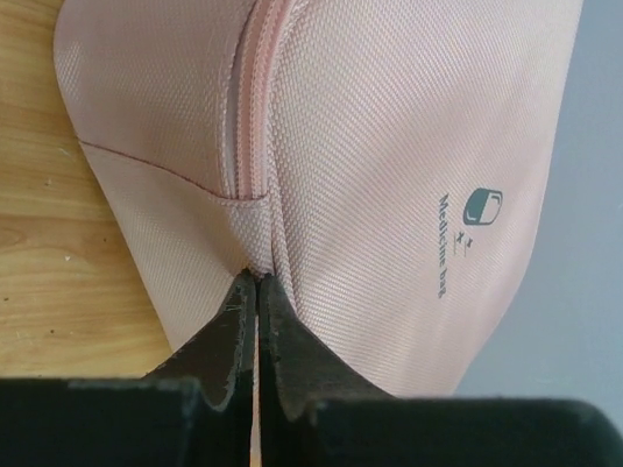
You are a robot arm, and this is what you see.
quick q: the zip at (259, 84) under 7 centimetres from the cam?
No
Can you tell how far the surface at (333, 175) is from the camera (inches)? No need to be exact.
6 inches, roughly.
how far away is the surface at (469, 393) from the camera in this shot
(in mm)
The depth is 589 millimetres.
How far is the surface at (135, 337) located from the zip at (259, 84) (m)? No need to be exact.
It's about 0.15 metres.
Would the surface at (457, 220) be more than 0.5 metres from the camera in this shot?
No
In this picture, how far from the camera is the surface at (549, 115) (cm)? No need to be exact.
It's about 25 centimetres away.
